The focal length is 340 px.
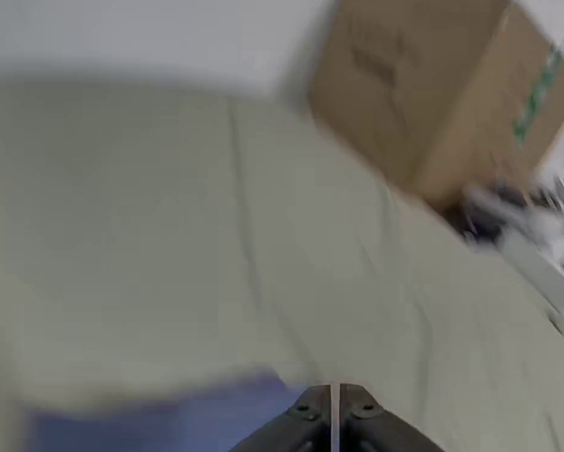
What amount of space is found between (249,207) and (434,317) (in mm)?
320

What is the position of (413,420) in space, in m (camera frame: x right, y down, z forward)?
(0.127, 0.195, 0.290)

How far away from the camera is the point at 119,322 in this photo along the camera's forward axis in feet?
1.005

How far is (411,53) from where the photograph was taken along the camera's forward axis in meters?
0.716

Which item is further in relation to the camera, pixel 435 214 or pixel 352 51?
pixel 352 51

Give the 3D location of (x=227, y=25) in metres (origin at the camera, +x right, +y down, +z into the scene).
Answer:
(-0.178, -0.590, 0.914)

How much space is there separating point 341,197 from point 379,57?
44.4 cm

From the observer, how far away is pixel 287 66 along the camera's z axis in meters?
1.069

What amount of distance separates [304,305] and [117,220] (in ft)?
0.864

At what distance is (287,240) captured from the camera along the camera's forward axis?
1.604ft

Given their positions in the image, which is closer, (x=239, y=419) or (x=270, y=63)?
(x=239, y=419)

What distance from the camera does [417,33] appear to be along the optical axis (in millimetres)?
694

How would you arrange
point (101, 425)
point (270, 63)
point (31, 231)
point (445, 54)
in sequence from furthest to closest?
1. point (270, 63)
2. point (445, 54)
3. point (31, 231)
4. point (101, 425)

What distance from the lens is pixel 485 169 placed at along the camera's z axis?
765mm

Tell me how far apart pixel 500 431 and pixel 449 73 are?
664 millimetres

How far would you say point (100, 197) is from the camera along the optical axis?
1.474ft

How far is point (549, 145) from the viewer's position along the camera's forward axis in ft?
2.668

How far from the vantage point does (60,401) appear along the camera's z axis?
0.225m

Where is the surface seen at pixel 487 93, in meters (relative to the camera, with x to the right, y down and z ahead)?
(0.426, -0.294, 0.612)

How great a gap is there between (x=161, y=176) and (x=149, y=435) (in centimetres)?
40.0

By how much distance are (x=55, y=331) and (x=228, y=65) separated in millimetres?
932

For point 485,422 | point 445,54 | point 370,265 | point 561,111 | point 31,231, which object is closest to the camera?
point 485,422

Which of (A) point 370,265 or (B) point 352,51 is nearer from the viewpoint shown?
(A) point 370,265
